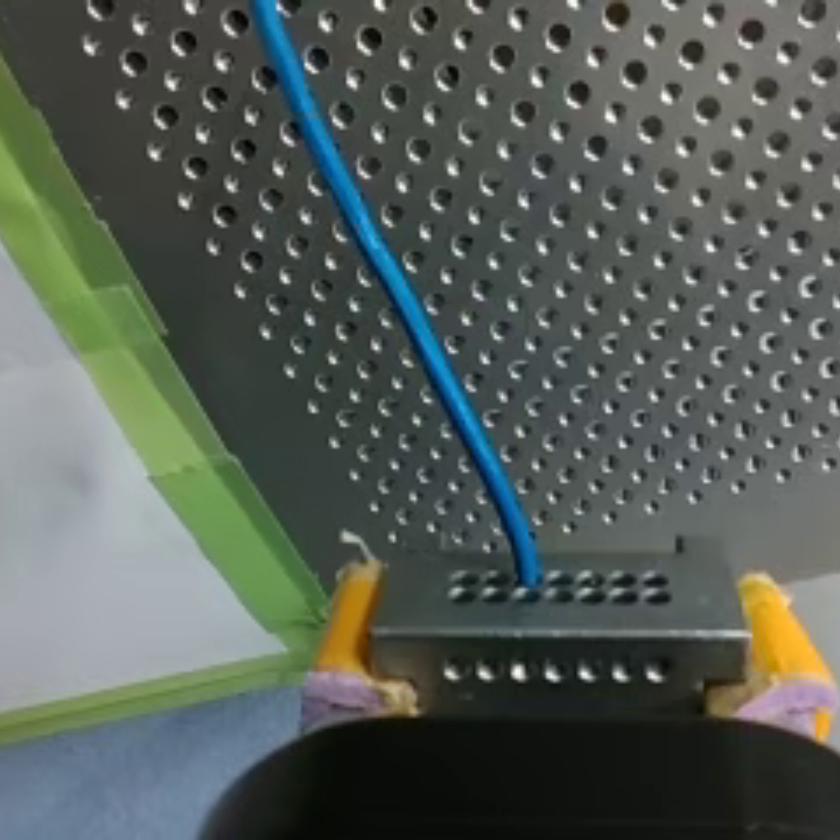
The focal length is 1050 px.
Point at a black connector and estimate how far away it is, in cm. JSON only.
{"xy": [547, 621], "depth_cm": 11.3}
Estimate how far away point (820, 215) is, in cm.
39.1
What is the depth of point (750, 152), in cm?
37.4
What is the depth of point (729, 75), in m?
0.36
